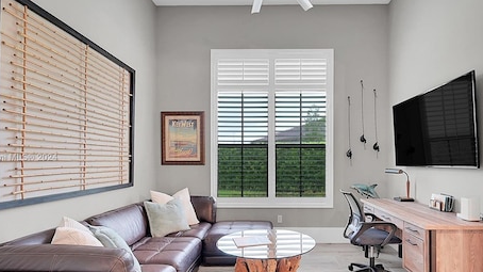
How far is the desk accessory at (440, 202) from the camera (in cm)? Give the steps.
Edge pixels: (429, 202), (454, 202)
Real size ~ 24.0 cm
Size in pixels = 454 - 429 = 25 px
Focal length ~ 330 px
Depth = focal length * real size / size in pixels = 330 * 24.0 / 25 = 316.8 cm
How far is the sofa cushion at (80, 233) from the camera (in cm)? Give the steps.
Edge pixels: (50, 242), (103, 245)
Real size ~ 35.1 cm
Size in pixels = sqrt((103 - 50)**2 + (245 - 242)**2) = 53 px
Depth = focal length * real size / size in pixels = 330 * 35.1 / 53 = 218.5 cm
